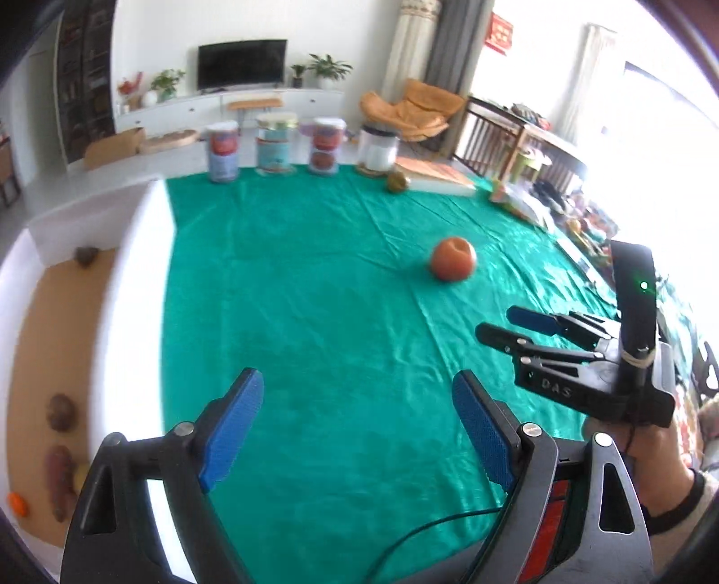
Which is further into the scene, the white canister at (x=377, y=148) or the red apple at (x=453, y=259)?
The white canister.
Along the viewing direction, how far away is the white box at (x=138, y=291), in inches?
Around 8.3 inches.
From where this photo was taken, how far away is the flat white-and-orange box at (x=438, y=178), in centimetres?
Around 58.4 centimetres.
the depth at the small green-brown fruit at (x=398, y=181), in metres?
Around 0.521 metres.
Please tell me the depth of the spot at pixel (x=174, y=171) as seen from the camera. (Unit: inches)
Around 60.1 inches.
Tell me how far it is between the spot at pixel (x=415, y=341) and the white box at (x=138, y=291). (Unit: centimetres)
Around 30.5 centimetres.
